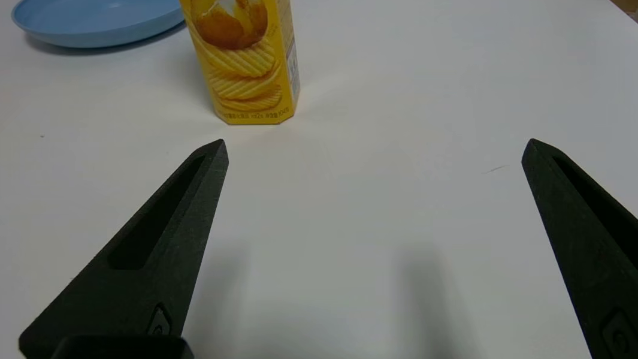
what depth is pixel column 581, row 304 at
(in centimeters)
Roughly 8.2 cm
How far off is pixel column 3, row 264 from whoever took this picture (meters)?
Roughly 0.226 m
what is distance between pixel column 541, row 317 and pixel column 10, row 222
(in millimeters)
Roughly 306 mm
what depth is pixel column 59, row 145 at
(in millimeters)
Roughly 299 mm
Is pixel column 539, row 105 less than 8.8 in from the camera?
No
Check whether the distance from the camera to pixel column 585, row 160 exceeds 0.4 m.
No
